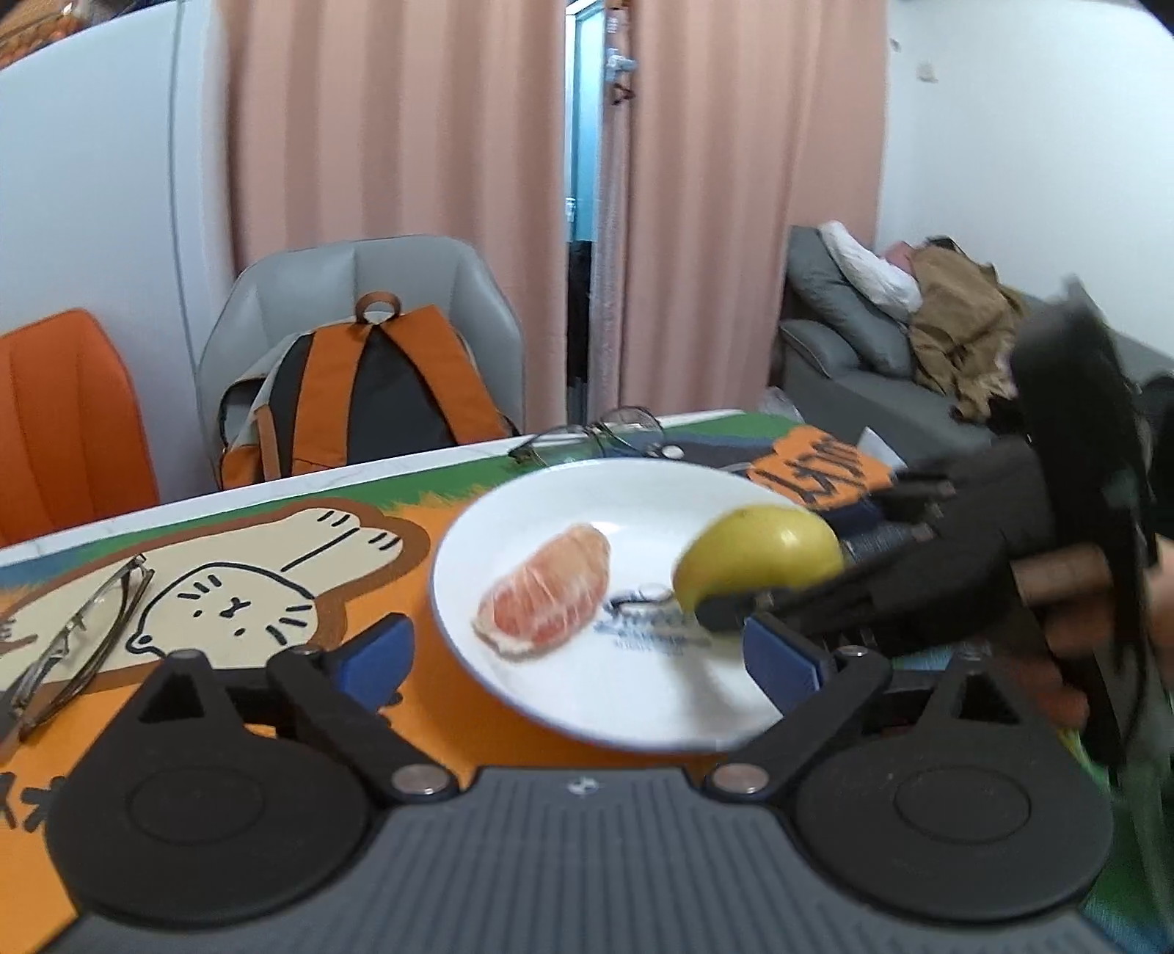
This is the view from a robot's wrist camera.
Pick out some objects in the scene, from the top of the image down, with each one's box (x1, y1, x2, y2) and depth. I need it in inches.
1. pink curtain: [222, 0, 566, 429], 40.6 in
2. pink curtain: [619, 0, 887, 413], 57.7 in
3. white cloth: [818, 221, 922, 324], 66.5 in
4. gray pillow: [786, 227, 914, 379], 73.0 in
5. gray sofa: [772, 227, 1174, 462], 71.0 in
6. gray chair: [197, 236, 524, 461], 26.0 in
7. brown jacket: [910, 245, 1026, 423], 61.0 in
8. orange black backpack: [219, 291, 517, 489], 24.6 in
9. eyeglasses: [508, 407, 665, 466], 17.8 in
10. white plate: [431, 459, 794, 752], 8.8 in

